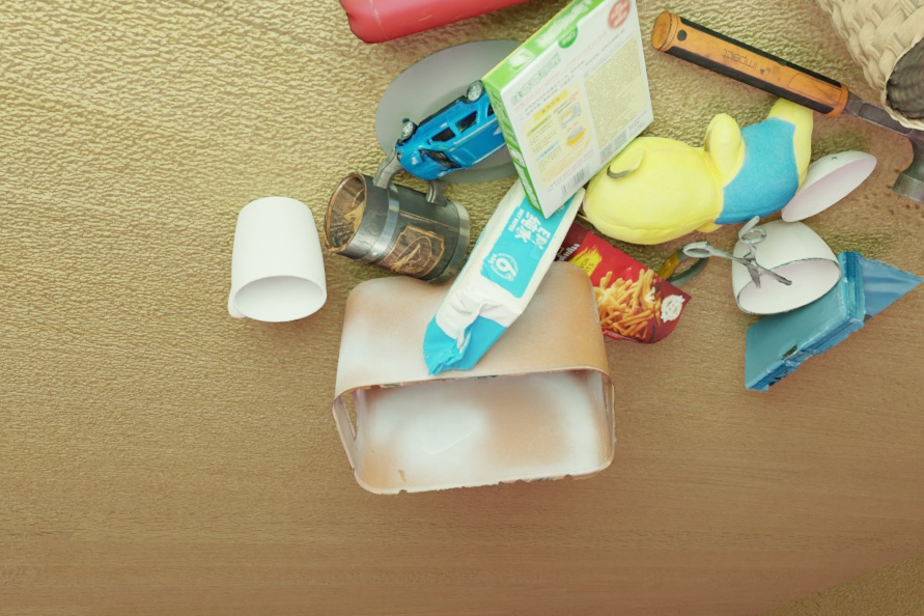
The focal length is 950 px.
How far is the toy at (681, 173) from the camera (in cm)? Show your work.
Opposite edges: (581, 212), (811, 145)
Actual size ≈ 22.0 cm
Apparent size = √((811 − 581)² + (212 − 145)²) = 240 px
Distance from the camera = focal length × actual size / apparent size = 950 × 22.0 / 240 = 87.1 cm
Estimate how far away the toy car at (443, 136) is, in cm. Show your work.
Opposite edges: (404, 169), (491, 105)
Actual size ≈ 8.8 cm
Apparent size = √((491 − 404)² + (169 − 105)²) = 108 px
Distance from the camera = focal length × actual size / apparent size = 950 × 8.8 / 108 = 77.4 cm
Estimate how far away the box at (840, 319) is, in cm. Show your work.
Opposite edges: (745, 387), (903, 271)
Actual size ≈ 23.6 cm
Apparent size = √((903 − 745)² + (387 − 271)²) = 196 px
Distance from the camera = focal length × actual size / apparent size = 950 × 23.6 / 196 = 114.4 cm
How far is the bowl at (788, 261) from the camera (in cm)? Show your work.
Opposite edges: (731, 269), (840, 270)
Actual size ≈ 12.1 cm
Apparent size = √((840 − 731)² + (270 − 269)²) = 109 px
Distance from the camera = focal length × actual size / apparent size = 950 × 12.1 / 109 = 105.5 cm
